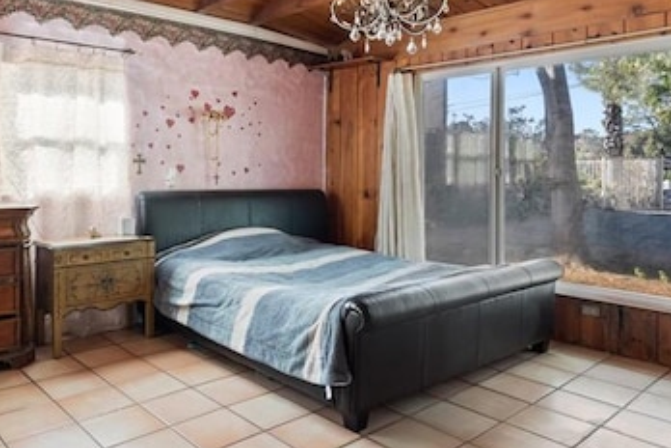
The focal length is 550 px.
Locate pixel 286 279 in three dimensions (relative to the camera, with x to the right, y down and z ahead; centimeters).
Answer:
(-33, 34, 349)

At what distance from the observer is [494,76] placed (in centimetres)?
444

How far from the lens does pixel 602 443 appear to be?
2.71m

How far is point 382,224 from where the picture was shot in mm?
4854

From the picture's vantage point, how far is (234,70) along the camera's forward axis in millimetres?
4683

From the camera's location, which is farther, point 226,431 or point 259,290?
point 259,290

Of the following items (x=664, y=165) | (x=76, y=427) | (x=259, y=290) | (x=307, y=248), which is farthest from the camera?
(x=307, y=248)

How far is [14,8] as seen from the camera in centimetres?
336

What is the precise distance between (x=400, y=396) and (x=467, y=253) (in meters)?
2.12

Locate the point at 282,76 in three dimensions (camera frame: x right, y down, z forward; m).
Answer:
(-0.52, -1.41, 5.09)

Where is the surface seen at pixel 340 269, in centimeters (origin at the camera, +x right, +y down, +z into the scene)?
(1, 30, 385)

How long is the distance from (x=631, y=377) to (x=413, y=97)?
2.57 meters

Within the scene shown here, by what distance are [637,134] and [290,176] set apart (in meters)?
2.82

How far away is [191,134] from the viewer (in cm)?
443

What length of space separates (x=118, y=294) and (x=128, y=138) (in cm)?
120

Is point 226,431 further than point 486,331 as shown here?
No

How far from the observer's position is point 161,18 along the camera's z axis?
4102 mm

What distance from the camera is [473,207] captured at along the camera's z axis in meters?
4.65

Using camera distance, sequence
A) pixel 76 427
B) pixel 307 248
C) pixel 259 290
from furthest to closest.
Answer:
pixel 307 248 > pixel 259 290 > pixel 76 427

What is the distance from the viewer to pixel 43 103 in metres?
3.54

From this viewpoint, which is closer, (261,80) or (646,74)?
(646,74)

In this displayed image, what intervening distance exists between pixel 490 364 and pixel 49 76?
3464 millimetres

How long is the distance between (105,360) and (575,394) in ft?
9.09
